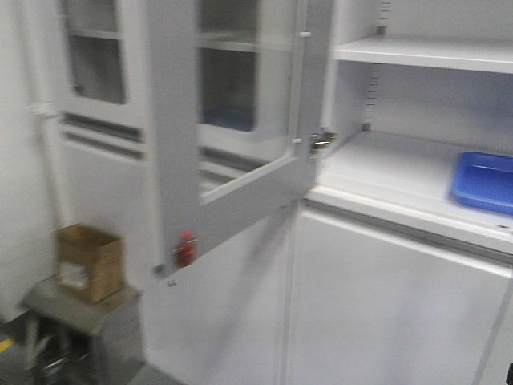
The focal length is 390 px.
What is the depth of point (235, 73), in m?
1.421
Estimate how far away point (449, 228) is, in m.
0.753
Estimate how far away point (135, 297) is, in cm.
138.3
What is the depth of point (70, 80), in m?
1.248
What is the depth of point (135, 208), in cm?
129.9
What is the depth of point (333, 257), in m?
0.931
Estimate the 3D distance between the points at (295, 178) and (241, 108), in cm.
73.2
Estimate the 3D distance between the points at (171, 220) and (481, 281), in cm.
59.6
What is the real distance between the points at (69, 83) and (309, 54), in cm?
88.1
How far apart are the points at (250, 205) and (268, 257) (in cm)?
38.0
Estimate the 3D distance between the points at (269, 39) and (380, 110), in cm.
51.4
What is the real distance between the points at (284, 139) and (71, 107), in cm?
80.7
